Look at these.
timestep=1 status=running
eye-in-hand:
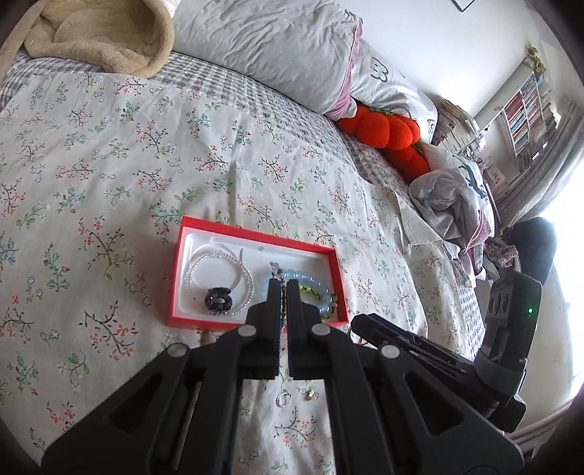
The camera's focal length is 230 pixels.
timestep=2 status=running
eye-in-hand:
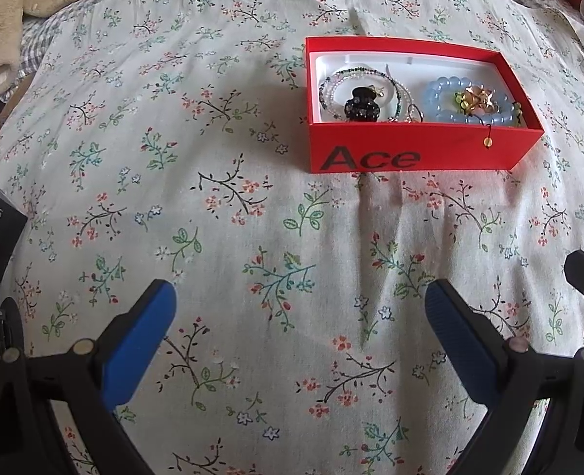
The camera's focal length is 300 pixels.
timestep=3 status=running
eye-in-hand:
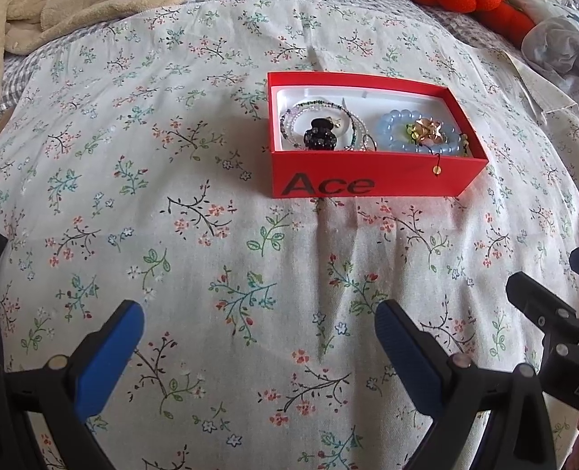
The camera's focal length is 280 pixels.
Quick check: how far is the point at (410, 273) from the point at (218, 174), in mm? Roughly 169 millimetres in a straight line.
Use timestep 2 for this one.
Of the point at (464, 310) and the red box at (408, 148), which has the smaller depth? The point at (464, 310) is in front.
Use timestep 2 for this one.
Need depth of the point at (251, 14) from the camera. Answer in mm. About 311 millimetres from the camera.
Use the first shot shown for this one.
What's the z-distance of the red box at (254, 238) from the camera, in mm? It's roughly 226 millimetres from the lens.
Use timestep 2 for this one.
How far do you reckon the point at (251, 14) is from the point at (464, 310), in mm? roughly 405 millimetres
